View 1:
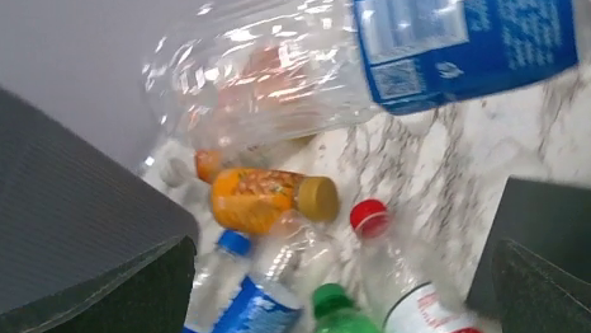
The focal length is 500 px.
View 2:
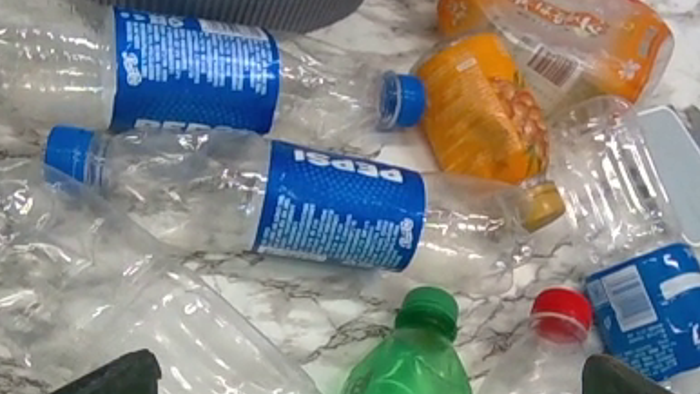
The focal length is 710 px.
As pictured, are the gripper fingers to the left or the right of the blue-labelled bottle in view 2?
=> Right.
